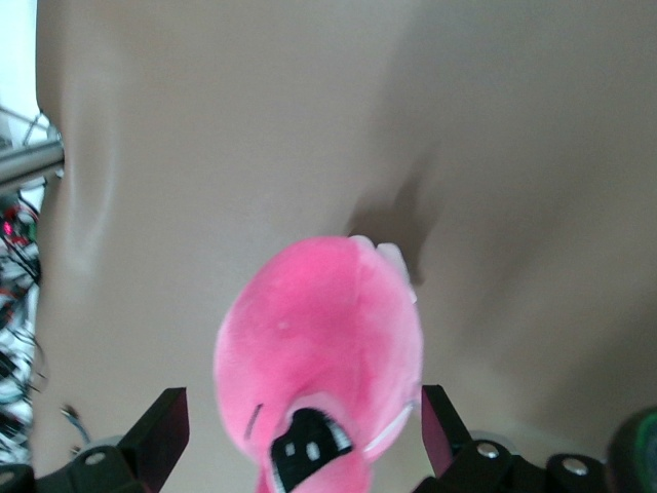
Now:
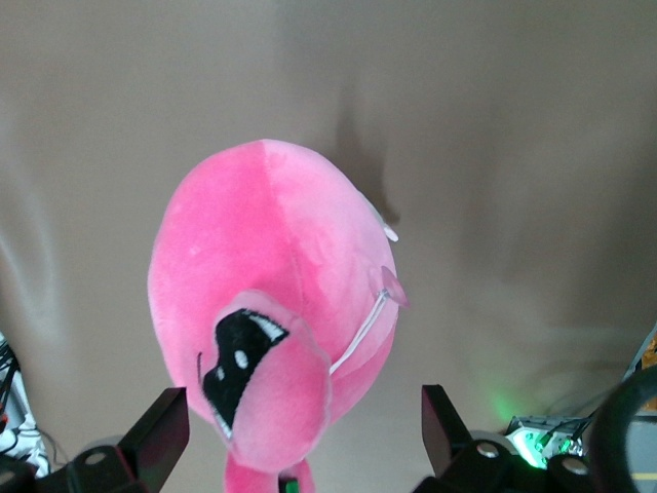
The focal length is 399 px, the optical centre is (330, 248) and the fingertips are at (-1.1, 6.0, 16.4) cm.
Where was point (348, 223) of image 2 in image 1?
[403, 340]
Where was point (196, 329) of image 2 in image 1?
[265, 386]
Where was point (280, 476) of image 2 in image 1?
out of view
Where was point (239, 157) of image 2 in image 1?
[339, 259]
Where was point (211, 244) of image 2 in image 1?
[299, 327]
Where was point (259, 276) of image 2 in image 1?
[328, 368]
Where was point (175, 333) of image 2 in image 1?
[242, 378]
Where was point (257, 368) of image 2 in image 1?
[325, 466]
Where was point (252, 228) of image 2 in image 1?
[334, 327]
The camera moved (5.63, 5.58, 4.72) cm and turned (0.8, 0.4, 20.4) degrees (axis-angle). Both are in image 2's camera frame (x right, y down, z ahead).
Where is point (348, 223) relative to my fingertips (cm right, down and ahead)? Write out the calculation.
In image 1: (403, 340)
Lens distortion: small
With the camera's turn undone = (403, 340) rotated by (-0.8, -0.4, -20.4) degrees = (429, 315)
Shift in y = 315 − 223 = 92 px
Pixels from centre = 315 − 248 = 67 px
Depth = (focal length × move down − pixels from centre × move ahead) / shift = (399 × 5.58 − 67 × 4.72) / 92 = (2226.42 − 316.24) / 92 = 1910.18 / 92 = 20.8 cm
Right of the camera = (x − centre x) × depth / focal length = (348 − 330) × 20.8 / 399 = 0.9 cm
Down from the camera = (y − centre y) × depth / focal length = (223 − 248) × 20.8 / 399 = -1.3 cm
From the fingertips = (right, down, depth) − fingertips = (0.9, -1.3, 20.8) − (-1.1, 6.0, 16.4) = (2.0, -7.3, 4.4) cm
Would closing now pinch that exact spot? no
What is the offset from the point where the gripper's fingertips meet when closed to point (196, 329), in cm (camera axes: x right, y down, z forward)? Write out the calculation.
In image 1: (265, 386)
Lens distortion: small
With the camera's turn undone = (265, 386) rotated by (-0.8, -0.4, -20.4) degrees = (315, 407)
Shift in x = 315 − 196 = 119 px
Pixels from centre = 315 − 330 = -15 px
Depth = (focal length × move right − pixels from centre × move ahead) / shift = (399 × 5.63 − (-15) × 4.72) / 119 = (2246.37 − (-70.8)) / 119 = 2317.17 / 119 = 19.5 cm
Right of the camera = (x − centre x) × depth / focal length = (196 − 330) × 19.5 / 399 = -6.5 cm
Down from the camera = (y − centre y) × depth / focal length = (329 − 248) × 19.5 / 399 = 4.0 cm
From the fingertips = (right, down, depth) − fingertips = (-6.5, 4.0, 19.5) − (-1.1, 6.0, 16.4) = (-5.4, -2.0, 3.1) cm
Would closing now pinch that exact spot? no
